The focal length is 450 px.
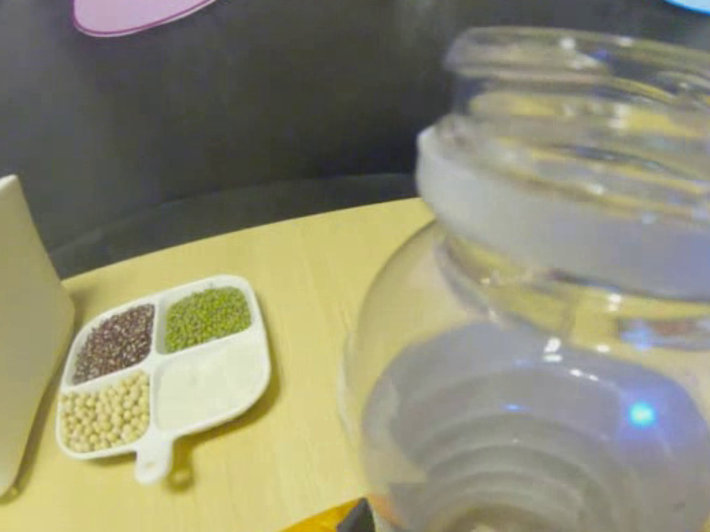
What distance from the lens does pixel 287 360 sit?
26.4 centimetres

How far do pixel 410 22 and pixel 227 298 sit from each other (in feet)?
1.419

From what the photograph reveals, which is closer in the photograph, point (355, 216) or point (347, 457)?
point (347, 457)

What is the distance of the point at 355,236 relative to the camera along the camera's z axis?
41.7 centimetres

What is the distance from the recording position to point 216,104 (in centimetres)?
50.7

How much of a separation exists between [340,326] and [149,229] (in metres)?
0.408

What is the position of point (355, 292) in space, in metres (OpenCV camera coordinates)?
(0.000, 0.022, 0.326)

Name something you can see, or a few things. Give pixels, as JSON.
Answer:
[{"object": "clear bottle", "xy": [578, 349]}]

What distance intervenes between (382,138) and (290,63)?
0.171m

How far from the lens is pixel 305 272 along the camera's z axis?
36.4 centimetres

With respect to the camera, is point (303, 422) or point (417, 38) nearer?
point (303, 422)

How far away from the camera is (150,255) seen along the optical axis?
439 mm

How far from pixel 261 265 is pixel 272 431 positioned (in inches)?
7.92

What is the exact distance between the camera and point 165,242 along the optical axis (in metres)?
0.582

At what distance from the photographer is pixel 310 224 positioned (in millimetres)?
455

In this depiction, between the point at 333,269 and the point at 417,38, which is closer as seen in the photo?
the point at 333,269

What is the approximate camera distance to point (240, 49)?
1.552 feet

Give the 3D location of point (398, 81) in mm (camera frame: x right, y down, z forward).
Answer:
(35, -270, 527)
